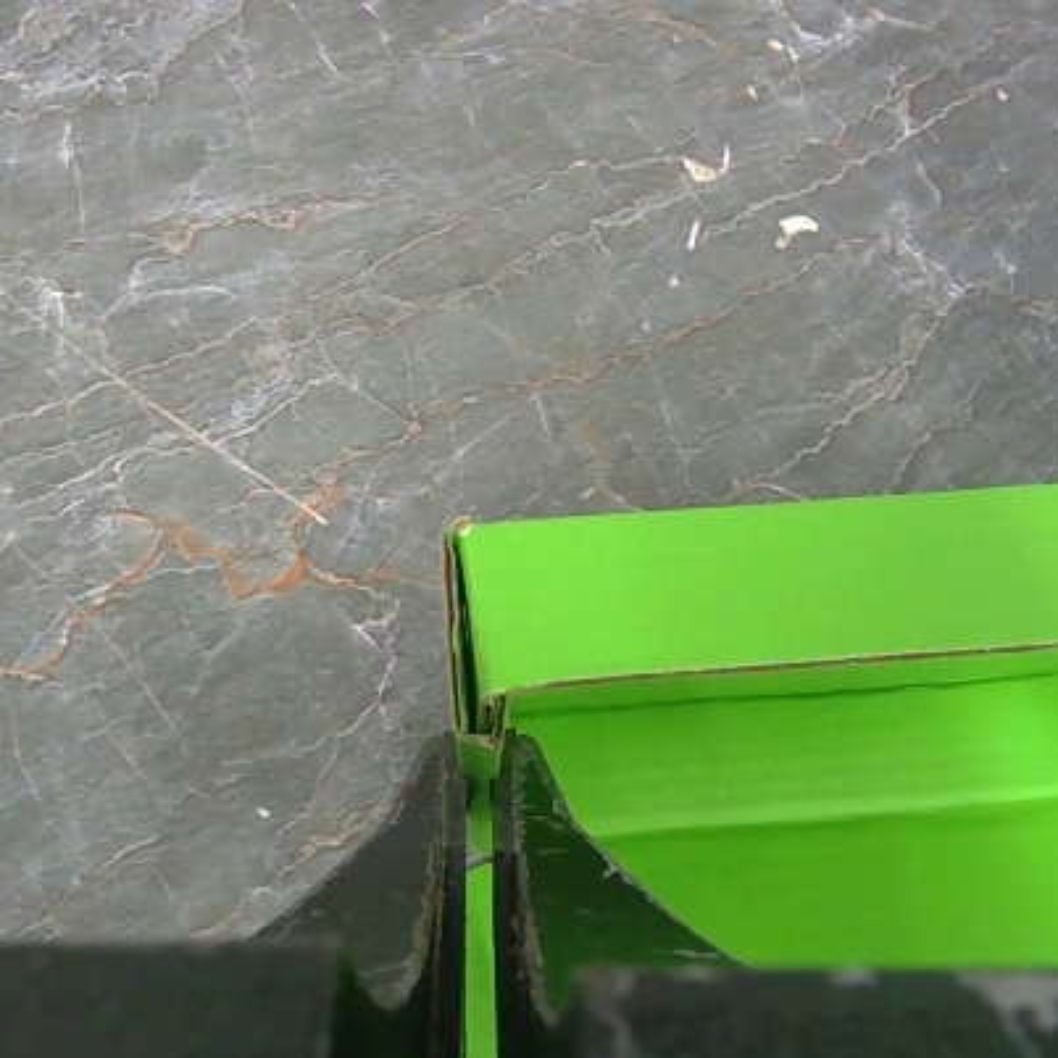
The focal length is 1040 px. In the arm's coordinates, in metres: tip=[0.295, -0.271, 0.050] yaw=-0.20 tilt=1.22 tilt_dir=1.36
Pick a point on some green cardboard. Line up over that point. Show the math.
Green cardboard: at (872, 735)
Going straight down, the gripper lands at: (484, 769)
Gap right in the image ≈ 0.069 m
Gap up in the image ≈ 0.012 m
Image right, in the arm's axes = (cos(yaw), sin(yaw)) = (cos(-0.20), sin(-0.20)) = (0.980, -0.199)
Image up, in the arm's axes = (-sin(yaw), cos(yaw)) = (0.199, 0.980)
Move = gap right * image right + gap up * image up = 0.069 * (0.980, -0.199) + 0.012 * (0.199, 0.980) = (0.070, -0.002) m
Goal = tip + move = (0.295, -0.271) + (0.070, -0.002) = (0.365, -0.273) m
Distance to move = sqrt(0.070^2 + (-0.002)^2) = 0.070 m
Lined up before the move (within 0.02 m)? 0.070 >= 0.02, so no
